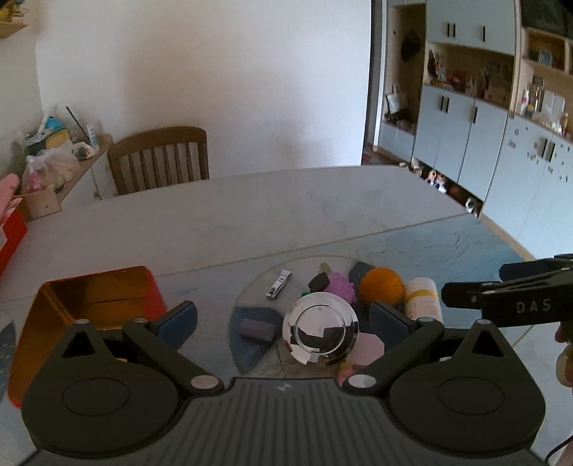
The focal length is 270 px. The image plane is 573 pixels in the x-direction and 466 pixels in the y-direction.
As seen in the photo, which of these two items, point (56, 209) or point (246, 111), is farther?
point (246, 111)

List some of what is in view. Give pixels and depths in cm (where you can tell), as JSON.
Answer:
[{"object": "shiny chrome round cap", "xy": [319, 328], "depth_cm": 23.6}, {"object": "round glass turntable", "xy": [261, 283]}, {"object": "pink block", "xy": [366, 351], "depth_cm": 25.8}, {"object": "purple pompom", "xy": [341, 285], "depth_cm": 30.0}, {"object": "open red box", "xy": [97, 290], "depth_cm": 28.6}, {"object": "wooden chair", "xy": [159, 160], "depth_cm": 107.3}]

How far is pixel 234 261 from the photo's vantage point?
390 mm

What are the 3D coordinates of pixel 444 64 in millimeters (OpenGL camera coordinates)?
(1605, 1741, -1895)

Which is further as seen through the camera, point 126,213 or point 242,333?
point 126,213

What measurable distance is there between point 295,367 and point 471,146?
7.645ft

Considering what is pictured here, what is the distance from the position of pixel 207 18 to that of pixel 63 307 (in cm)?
115.9

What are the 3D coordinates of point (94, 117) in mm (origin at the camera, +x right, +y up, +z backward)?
(-854, 546, -889)

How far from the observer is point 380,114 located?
109.97 inches

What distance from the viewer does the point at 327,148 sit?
136.5 cm

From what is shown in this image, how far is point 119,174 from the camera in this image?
999 millimetres

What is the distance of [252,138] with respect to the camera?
3.978 feet

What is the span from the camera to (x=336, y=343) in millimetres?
229

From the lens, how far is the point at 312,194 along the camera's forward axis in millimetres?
555

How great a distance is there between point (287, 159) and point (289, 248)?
1010mm

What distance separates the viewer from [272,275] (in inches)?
14.47

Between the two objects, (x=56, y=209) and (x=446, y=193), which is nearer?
(x=56, y=209)

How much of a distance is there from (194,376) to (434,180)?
2790 millimetres
